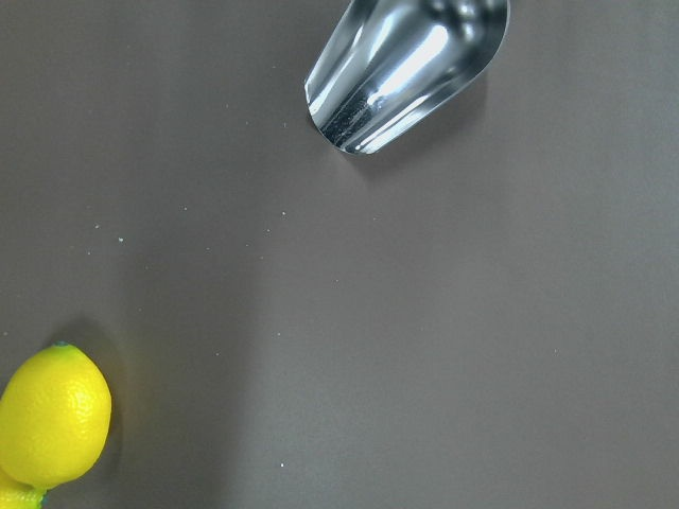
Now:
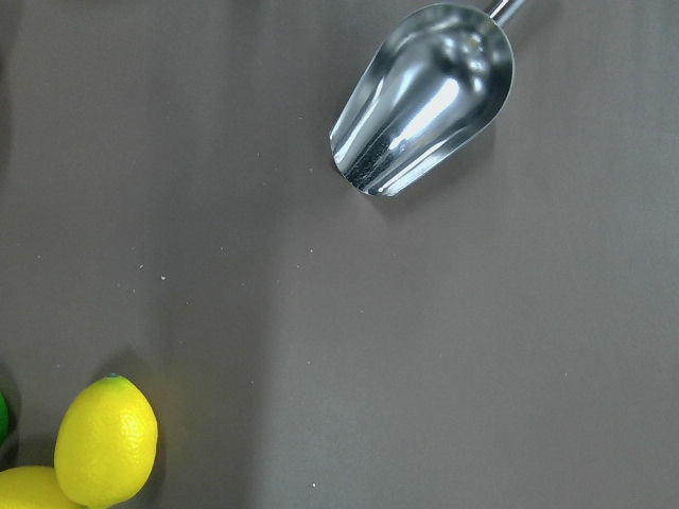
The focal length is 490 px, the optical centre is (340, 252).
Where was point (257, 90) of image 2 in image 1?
[226, 35]
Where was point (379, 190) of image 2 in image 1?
[357, 147]
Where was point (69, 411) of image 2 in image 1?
[11, 382]
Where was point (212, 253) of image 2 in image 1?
[175, 214]
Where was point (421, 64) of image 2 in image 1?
[406, 7]
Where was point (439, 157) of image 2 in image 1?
[423, 112]
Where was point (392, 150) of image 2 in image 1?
[370, 105]
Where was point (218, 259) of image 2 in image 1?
[181, 220]
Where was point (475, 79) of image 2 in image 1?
[467, 25]
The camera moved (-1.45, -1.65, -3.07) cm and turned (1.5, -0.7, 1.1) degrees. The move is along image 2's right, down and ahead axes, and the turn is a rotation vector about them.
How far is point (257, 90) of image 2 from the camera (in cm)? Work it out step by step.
Match in image 1: (226, 35)
Lens distortion: small
Without the rotation = (226, 35) rotated by (-1.5, 0.7, -1.1) degrees = (230, 53)
Shift in y = 53 − 90 = -37 px
Pixels from centre = 53 − 252 = -199 px
Depth = (focal length × move down − pixels from centre × move ahead) ÷ shift = (490 × (-1.65) − (-199) × (-3.07)) ÷ (-37) = (-808.5 − 610.93) ÷ (-37) = -1419.43 ÷ (-37) = 38.4 cm
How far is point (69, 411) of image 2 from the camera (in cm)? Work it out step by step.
Match in image 1: (11, 382)
Lens distortion: small
Without the rotation = (11, 382) rotated by (-1.5, 0.7, -1.1) degrees = (20, 401)
Shift in x = 20 − 69 = -49 px
Pixels from centre = 20 − 340 = -320 px
Depth = (focal length × move right − pixels from centre × move ahead) ÷ shift = (490 × (-1.45) − (-320) × (-3.07)) ÷ (-49) = (-710.5 − 982.4) ÷ (-49) = -1692.9 ÷ (-49) = 34.5 cm
